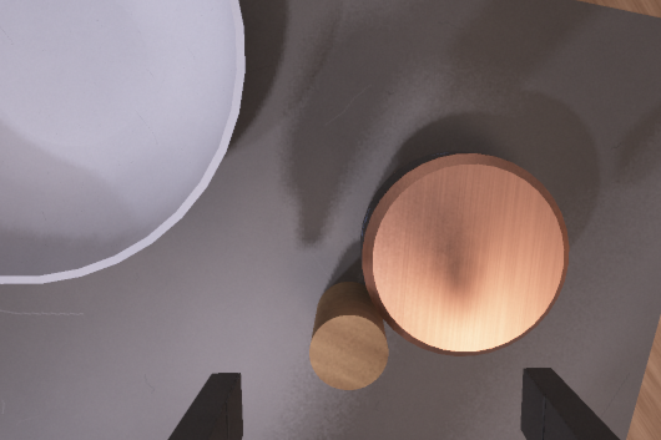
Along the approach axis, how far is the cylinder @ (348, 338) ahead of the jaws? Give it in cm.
Roughly 3.7 cm

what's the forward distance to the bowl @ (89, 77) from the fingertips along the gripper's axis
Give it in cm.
Roughly 7.5 cm

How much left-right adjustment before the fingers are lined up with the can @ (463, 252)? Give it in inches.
Right 1.4 in

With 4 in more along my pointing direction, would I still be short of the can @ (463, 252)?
No

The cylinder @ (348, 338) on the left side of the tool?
Yes

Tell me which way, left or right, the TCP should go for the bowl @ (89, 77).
Left

